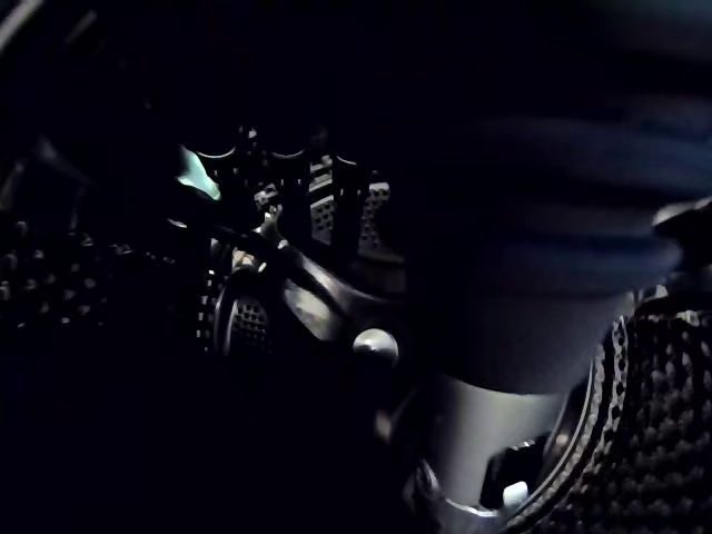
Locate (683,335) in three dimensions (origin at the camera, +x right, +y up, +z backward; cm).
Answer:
(37.8, -6.8, -39.8)

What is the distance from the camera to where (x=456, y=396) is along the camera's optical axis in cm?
19.2

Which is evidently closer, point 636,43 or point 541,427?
point 636,43

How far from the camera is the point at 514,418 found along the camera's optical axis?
0.189 meters

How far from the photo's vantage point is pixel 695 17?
0.292 ft

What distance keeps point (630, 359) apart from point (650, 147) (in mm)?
429

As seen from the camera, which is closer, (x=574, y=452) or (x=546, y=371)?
(x=546, y=371)

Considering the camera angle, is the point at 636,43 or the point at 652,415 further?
the point at 652,415

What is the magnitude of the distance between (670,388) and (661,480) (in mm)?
105

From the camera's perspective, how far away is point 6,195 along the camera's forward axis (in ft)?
0.596

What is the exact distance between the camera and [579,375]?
176 mm

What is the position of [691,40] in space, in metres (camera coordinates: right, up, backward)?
(0.093, 0.068, -0.093)

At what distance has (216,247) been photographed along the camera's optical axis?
0.513 meters

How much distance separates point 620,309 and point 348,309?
37.8 centimetres

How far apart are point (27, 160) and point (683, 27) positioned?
0.254 m

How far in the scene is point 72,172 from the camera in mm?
174

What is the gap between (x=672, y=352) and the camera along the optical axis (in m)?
0.408

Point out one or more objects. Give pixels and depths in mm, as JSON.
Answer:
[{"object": "dark drum", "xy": [655, 423], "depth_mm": 413}]
